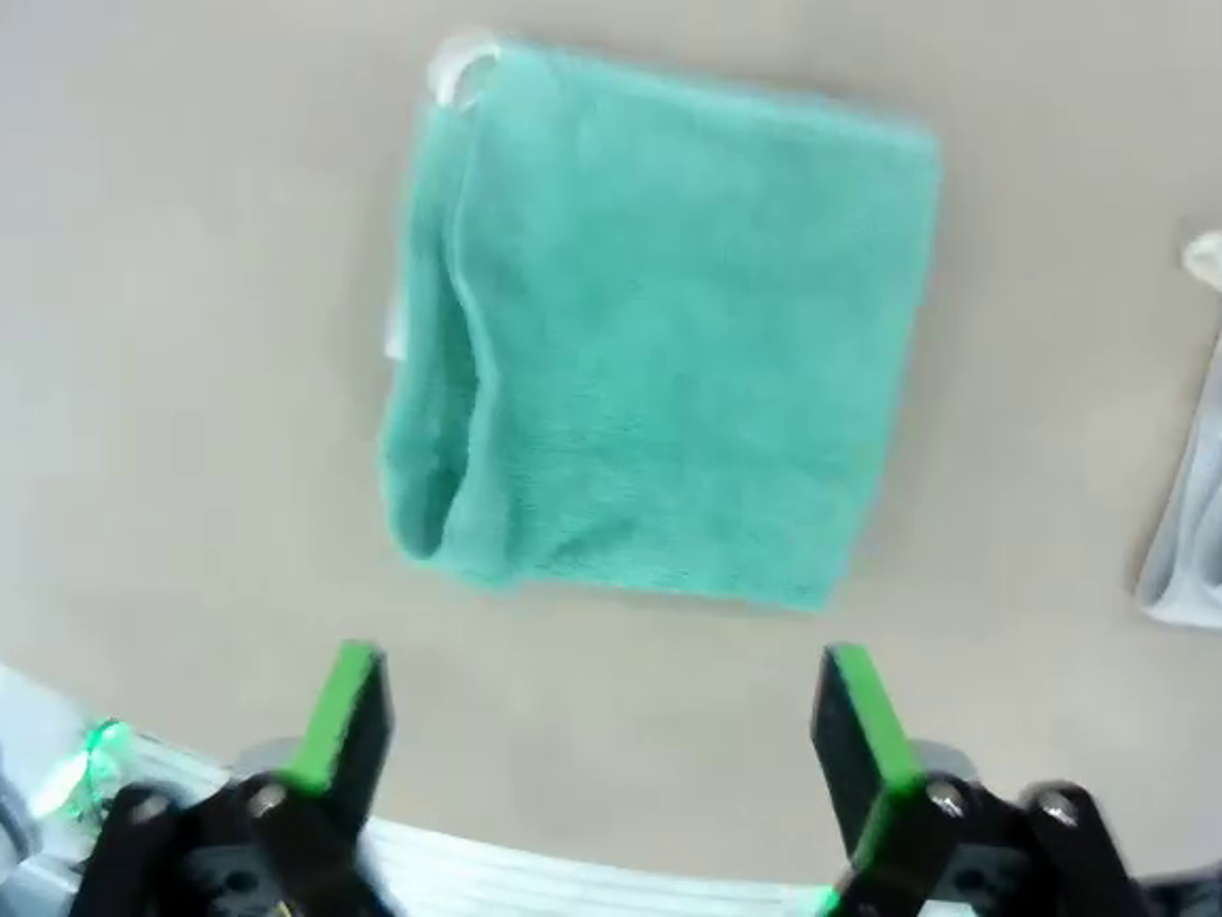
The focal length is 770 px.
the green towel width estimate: 18 centimetres
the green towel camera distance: 26 centimetres
